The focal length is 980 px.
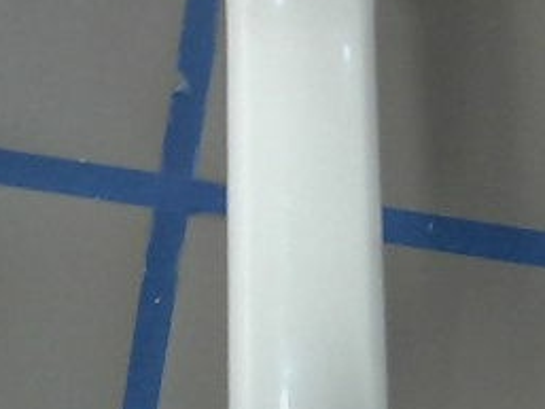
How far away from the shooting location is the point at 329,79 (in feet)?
0.47

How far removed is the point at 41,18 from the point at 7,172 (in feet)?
0.14

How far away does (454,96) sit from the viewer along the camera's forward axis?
26.5 cm

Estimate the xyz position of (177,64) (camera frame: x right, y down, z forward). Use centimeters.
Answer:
(-2.6, -3.7, 26.0)

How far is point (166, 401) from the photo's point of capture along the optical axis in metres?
0.28

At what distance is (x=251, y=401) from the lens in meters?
0.14

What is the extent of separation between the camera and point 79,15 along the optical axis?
257 mm

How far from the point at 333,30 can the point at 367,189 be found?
0.079 ft

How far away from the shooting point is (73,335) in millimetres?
272

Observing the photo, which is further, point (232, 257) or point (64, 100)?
point (64, 100)

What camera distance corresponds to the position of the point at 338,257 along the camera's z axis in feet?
0.47

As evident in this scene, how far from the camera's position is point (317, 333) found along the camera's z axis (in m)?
0.14

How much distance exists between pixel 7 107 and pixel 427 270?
0.403ft

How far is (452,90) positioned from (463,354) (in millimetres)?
74

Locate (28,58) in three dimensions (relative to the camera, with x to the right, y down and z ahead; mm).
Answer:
(-65, -39, 258)

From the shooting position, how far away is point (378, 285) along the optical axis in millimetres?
146

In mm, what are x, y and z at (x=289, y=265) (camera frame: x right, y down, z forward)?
(2, 9, 142)

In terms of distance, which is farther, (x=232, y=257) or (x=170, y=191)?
(x=170, y=191)
